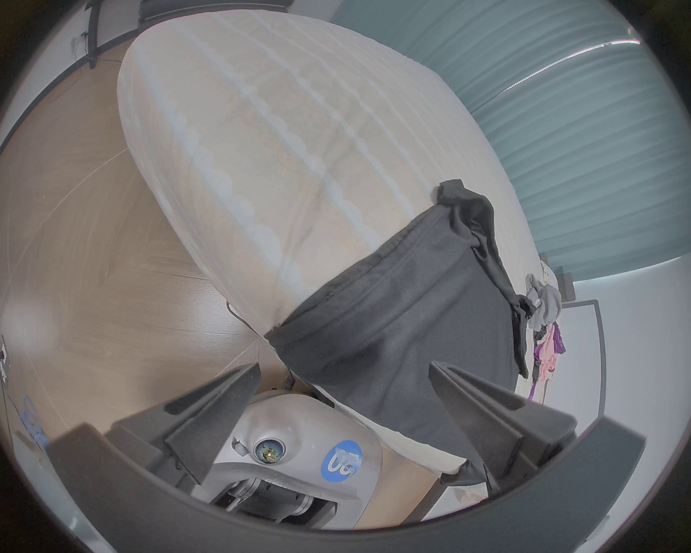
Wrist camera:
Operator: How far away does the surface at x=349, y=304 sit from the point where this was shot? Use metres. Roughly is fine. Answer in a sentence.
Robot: The depth is 0.14m.
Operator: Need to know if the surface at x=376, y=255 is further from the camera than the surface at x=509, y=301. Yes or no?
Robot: no
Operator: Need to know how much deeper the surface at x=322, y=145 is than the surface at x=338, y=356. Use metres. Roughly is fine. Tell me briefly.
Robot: Close to 0.03m.
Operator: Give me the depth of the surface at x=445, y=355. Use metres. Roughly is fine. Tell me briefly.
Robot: Depth: 0.19m.
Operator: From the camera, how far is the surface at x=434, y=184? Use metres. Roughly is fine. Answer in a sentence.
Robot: I'd say 0.25m.
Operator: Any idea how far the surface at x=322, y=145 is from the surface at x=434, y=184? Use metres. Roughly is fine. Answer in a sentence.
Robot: I'd say 0.18m.
